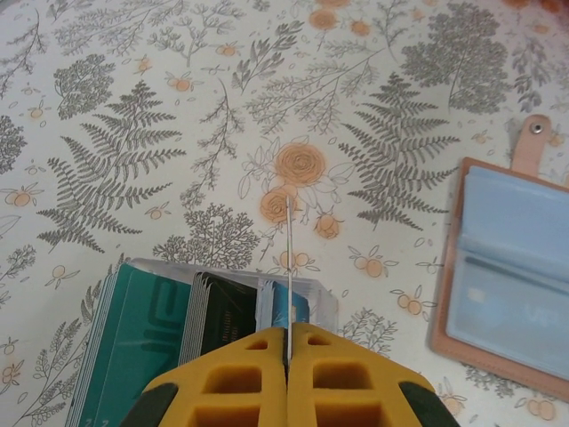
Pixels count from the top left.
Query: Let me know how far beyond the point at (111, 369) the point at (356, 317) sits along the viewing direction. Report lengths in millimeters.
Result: 84 millimetres
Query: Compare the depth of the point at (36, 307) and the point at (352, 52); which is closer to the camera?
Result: The point at (36, 307)
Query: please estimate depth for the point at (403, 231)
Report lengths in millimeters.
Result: 260 millimetres
